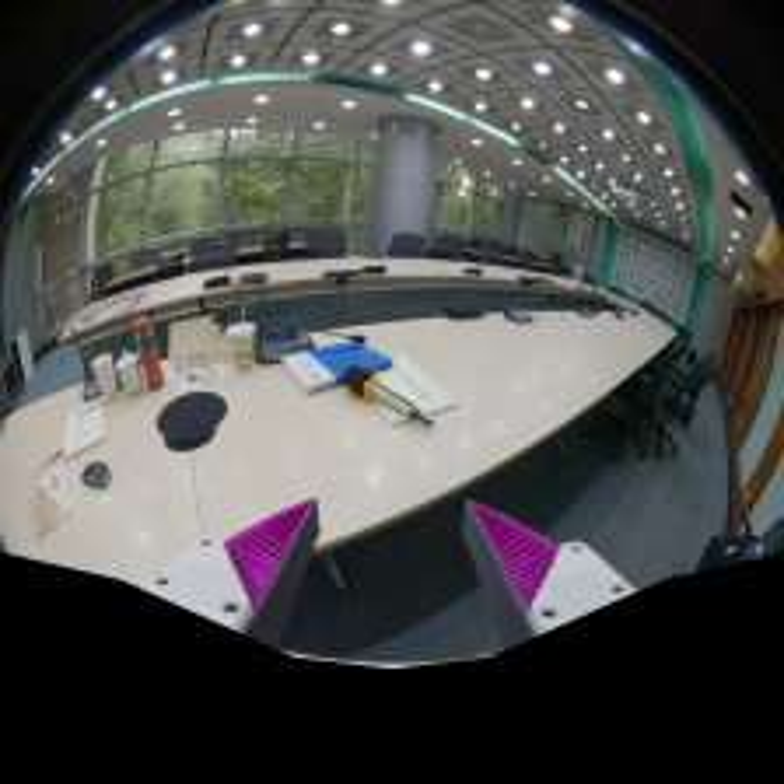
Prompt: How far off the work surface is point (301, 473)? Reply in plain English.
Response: It's 0.0 centimetres up.

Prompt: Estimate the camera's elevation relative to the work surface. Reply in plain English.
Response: The camera is at 46.3 centimetres.

